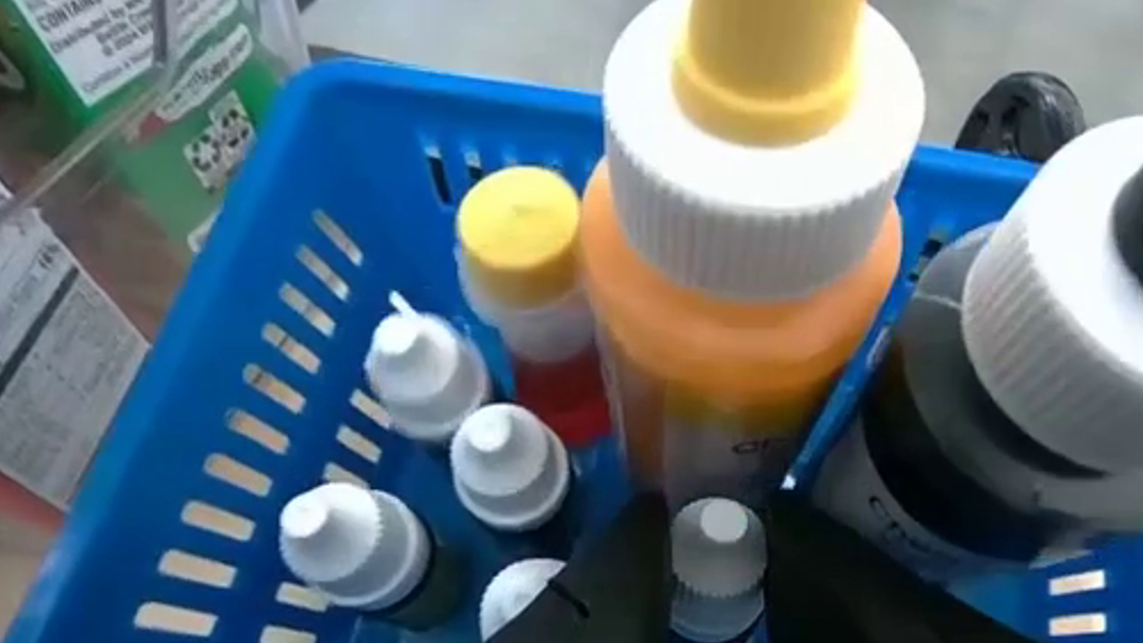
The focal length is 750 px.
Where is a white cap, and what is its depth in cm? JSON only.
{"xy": [355, 545], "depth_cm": 11.4}
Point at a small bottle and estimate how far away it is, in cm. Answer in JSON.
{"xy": [716, 532], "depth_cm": 9.4}
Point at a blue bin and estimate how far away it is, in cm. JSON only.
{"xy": [385, 136], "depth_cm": 13.4}
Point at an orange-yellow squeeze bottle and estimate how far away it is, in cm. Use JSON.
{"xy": [721, 314], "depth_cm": 7.0}
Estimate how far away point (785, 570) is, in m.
0.088
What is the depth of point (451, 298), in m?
0.165
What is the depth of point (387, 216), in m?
0.146
